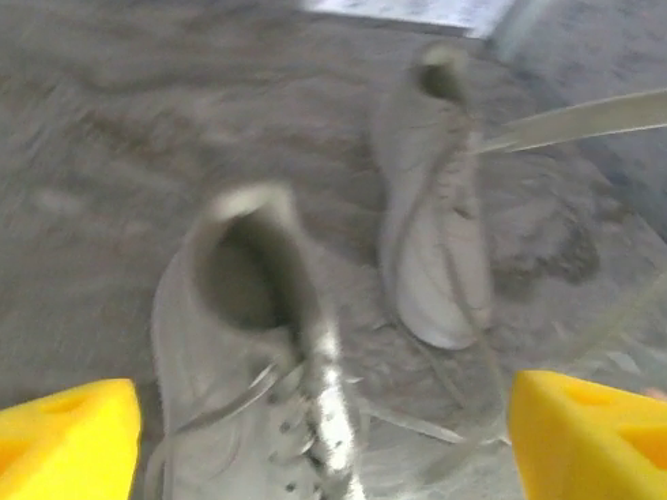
> Say the depth of the shoe @ (424,130). Answer in centimeters.
46.3 cm.
> width of the shoe @ (424,130) in centimeters?
7.2 cm.
